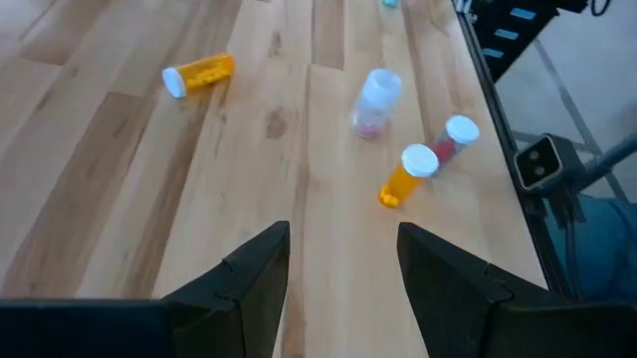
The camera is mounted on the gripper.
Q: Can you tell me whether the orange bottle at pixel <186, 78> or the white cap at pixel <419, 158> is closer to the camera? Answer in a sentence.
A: The nearer to the camera, of the orange bottle at pixel <186, 78> and the white cap at pixel <419, 158>, is the white cap.
